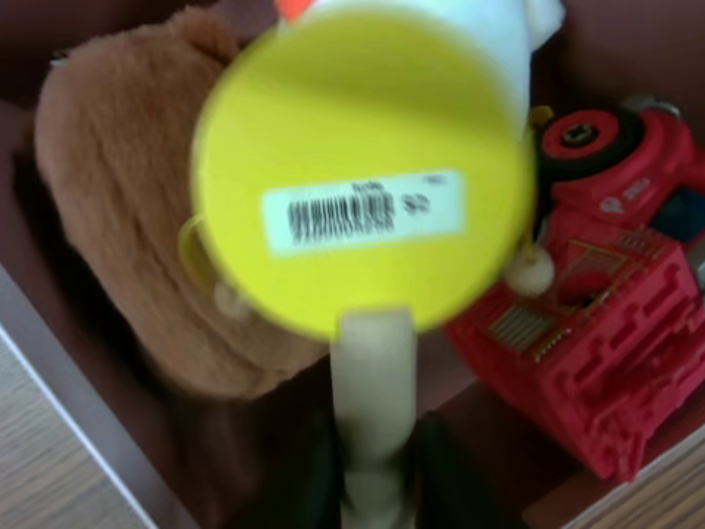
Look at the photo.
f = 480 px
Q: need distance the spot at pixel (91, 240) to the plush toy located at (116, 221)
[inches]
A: 0.3
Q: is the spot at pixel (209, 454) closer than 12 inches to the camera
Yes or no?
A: yes
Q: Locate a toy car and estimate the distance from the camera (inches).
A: (616, 338), 4.4 inches
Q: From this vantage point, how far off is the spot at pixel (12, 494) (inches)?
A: 7.7
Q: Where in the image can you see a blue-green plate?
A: no blue-green plate in this image
